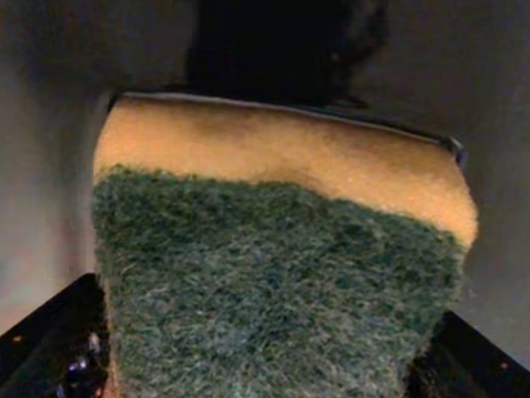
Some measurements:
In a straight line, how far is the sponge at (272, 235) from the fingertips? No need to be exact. 3 cm from the fingertips.
